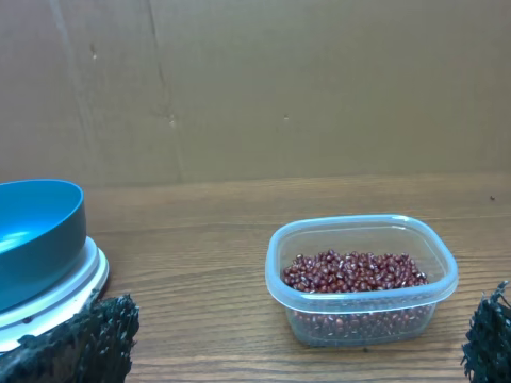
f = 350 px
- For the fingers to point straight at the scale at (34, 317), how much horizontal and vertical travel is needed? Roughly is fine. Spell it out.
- Left two hundred forty-four millimetres, then down one hundred fifty-nine millimetres.
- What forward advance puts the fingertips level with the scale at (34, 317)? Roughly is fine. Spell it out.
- One hundred fifty-seven millimetres.
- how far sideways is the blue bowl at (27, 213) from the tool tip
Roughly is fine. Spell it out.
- Left three hundred sixteen millimetres.
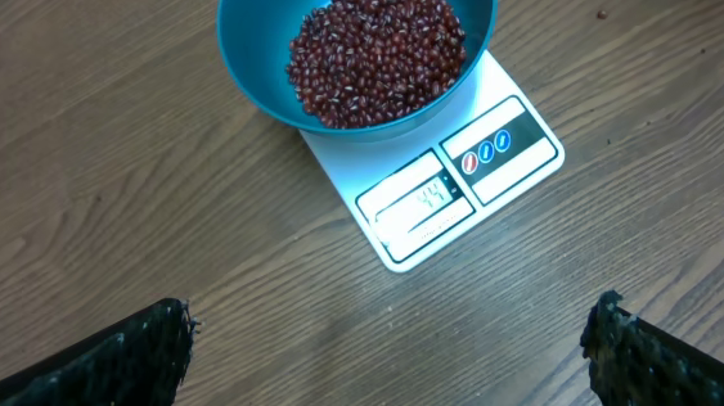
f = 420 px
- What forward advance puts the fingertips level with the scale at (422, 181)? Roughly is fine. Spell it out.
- One hundred ninety-six millimetres.
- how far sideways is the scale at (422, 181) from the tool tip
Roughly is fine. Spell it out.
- Right twenty-one millimetres.
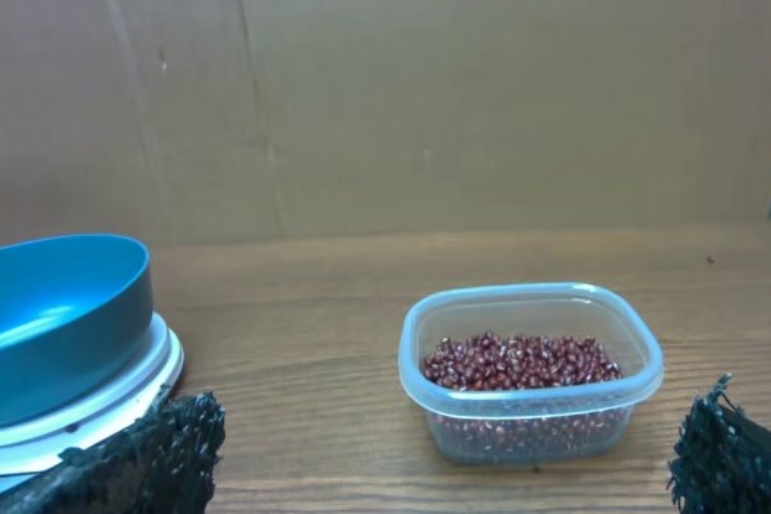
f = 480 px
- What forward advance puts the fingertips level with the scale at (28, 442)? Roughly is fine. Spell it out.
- One hundred forty-two millimetres.
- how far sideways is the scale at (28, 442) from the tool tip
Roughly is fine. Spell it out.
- Left two hundred sixty-six millimetres.
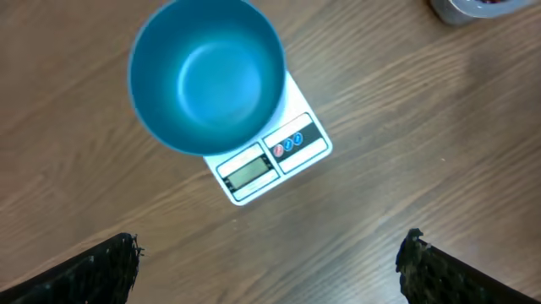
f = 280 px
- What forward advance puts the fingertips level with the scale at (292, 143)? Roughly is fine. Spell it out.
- Two hundred fifty-three millimetres.
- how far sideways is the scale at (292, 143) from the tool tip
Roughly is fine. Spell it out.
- Right twenty-seven millimetres.
